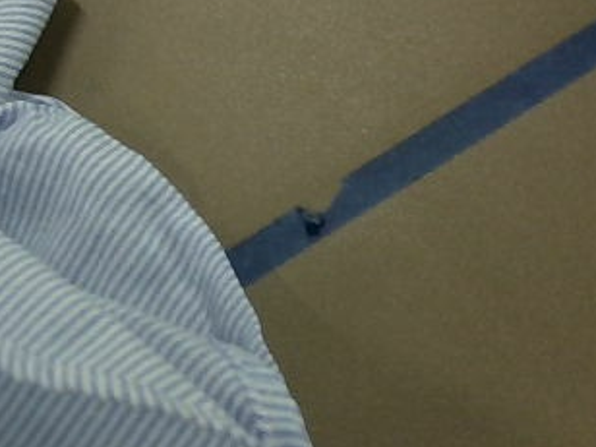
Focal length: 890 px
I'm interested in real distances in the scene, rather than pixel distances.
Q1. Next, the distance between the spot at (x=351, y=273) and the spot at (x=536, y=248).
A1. 4 centimeters

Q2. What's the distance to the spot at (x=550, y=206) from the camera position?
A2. 20 centimeters

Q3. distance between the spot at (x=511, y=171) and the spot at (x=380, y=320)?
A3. 5 centimeters

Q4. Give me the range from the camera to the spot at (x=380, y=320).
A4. 20 centimeters

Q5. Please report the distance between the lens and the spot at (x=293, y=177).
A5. 21 centimeters

